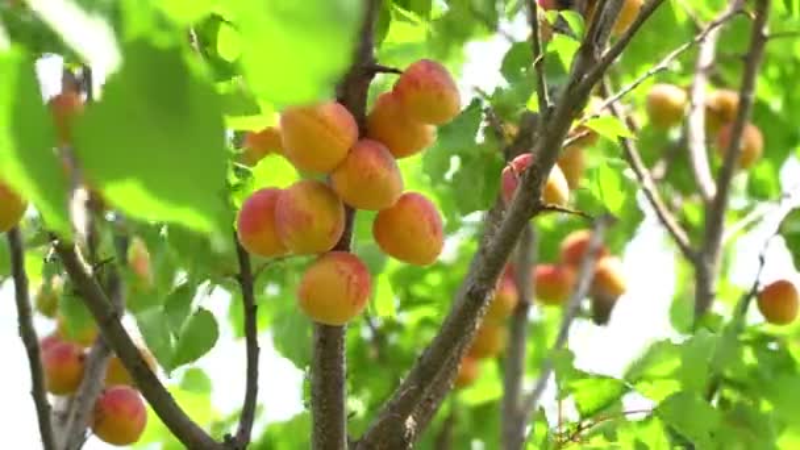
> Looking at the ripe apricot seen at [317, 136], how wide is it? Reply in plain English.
Side to side, the width of the ripe apricot seen at [317, 136] is about 1.6 inches.
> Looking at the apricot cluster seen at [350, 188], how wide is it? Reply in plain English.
Side to side, the width of the apricot cluster seen at [350, 188] is about 4.9 inches.
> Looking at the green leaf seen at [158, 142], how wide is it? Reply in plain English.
Side to side, the width of the green leaf seen at [158, 142] is about 2.5 inches.
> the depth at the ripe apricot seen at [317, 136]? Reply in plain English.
From the lens, the ripe apricot seen at [317, 136] is about 42.8 inches away.
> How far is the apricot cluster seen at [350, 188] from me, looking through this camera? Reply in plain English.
By my estimate, the apricot cluster seen at [350, 188] is 44.3 inches from the camera.
